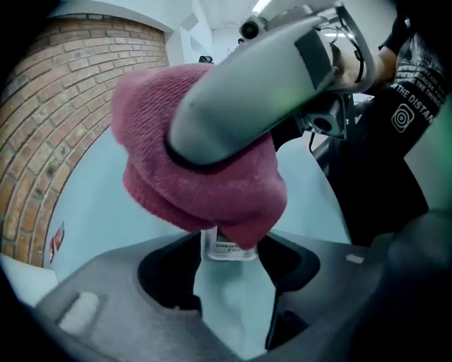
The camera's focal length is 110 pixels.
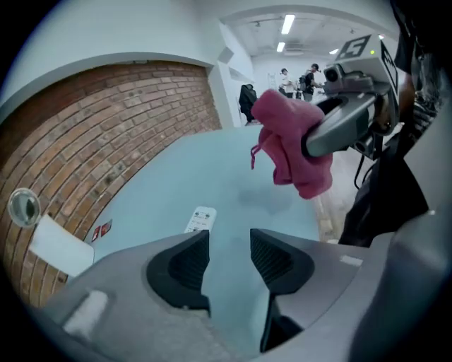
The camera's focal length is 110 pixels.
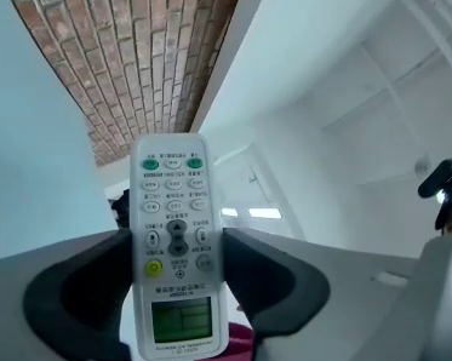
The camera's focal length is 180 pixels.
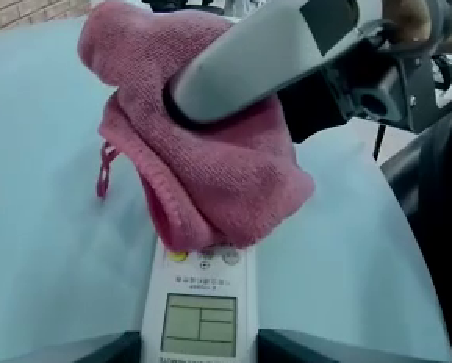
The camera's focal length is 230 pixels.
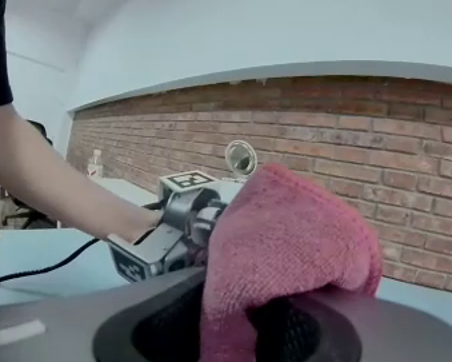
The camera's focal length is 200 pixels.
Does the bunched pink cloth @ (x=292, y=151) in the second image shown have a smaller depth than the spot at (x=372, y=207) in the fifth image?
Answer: yes
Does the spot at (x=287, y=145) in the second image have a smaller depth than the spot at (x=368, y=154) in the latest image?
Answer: yes
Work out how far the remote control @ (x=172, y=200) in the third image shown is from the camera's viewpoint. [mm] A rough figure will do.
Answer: ~89 mm
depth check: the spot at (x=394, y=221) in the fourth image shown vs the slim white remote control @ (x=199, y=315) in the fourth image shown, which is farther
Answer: the spot at (x=394, y=221) in the fourth image shown
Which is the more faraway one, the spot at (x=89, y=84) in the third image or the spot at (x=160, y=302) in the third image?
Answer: the spot at (x=89, y=84) in the third image
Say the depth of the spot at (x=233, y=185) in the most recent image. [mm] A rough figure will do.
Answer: ~624 mm
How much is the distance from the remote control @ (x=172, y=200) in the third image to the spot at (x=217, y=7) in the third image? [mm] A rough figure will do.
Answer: ~740 mm
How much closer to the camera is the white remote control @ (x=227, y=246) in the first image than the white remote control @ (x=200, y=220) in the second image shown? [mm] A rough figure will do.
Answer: 122 mm
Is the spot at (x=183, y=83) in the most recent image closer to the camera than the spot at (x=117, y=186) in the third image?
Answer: yes
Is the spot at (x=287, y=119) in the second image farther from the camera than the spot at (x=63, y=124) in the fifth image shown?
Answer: no
